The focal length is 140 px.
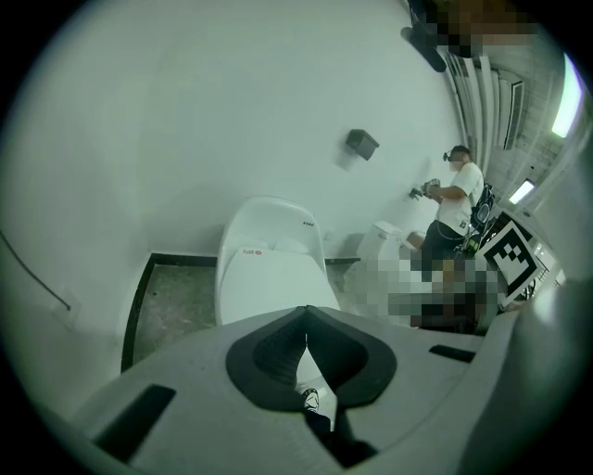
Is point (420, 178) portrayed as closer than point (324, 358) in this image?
No

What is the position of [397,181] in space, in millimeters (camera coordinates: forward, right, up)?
(1105, 898, 534)

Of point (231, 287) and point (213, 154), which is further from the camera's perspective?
point (213, 154)

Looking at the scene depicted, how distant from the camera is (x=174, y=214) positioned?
0.59 meters

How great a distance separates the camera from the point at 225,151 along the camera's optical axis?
1.770 feet

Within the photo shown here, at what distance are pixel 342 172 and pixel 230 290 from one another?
2.930ft

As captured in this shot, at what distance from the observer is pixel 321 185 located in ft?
2.77

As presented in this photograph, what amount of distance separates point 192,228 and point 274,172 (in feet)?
1.82

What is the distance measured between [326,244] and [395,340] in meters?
1.17

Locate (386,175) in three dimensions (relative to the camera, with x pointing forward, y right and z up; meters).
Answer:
(1.015, 0.725, 0.529)

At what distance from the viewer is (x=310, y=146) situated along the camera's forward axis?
2.221ft

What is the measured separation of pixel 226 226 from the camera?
460 millimetres

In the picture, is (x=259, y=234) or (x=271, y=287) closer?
(x=271, y=287)

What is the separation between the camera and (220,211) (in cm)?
69.3

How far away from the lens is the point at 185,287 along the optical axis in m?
0.66

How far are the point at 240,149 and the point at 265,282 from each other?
59.6 cm

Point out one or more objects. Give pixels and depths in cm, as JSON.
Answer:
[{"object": "lid", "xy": [269, 283], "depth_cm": 40.3}]

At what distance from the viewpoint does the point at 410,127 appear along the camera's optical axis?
2.638 feet
